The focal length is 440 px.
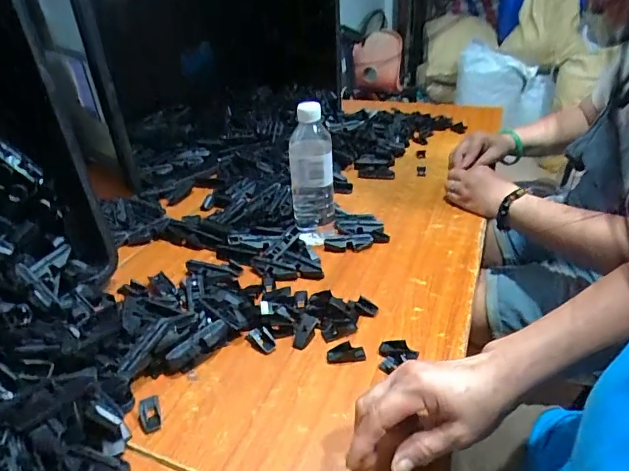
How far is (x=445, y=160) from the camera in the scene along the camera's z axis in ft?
3.244

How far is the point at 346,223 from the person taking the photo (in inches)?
28.49

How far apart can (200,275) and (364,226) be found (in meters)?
0.275

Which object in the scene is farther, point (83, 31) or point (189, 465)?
point (83, 31)

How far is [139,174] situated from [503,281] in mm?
731

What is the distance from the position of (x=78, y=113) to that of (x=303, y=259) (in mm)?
639

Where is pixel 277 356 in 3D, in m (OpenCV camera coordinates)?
(-0.041, 0.136, 0.492)

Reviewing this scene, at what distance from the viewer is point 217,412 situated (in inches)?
17.02

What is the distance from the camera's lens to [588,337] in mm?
359

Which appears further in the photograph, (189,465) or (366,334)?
(366,334)

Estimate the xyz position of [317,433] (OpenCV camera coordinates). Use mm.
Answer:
(2, 184, 407)

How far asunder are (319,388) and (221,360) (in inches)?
4.61

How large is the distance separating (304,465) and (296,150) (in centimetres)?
41.9

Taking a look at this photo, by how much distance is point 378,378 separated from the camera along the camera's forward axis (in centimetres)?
46.2

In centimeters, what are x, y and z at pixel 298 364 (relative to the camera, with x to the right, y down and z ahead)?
(-1.7, 14.2, 48.2)

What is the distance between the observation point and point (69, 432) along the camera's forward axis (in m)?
0.388

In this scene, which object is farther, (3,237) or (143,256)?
(143,256)

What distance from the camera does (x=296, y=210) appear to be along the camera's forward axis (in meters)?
0.695

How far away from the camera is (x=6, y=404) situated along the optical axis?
369 mm

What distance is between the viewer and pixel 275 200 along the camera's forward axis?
0.789 metres

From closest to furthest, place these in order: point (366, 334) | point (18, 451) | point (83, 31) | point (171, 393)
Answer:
point (18, 451)
point (171, 393)
point (366, 334)
point (83, 31)

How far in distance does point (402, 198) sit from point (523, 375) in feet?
1.753

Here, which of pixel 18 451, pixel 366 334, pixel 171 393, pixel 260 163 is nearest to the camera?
pixel 18 451
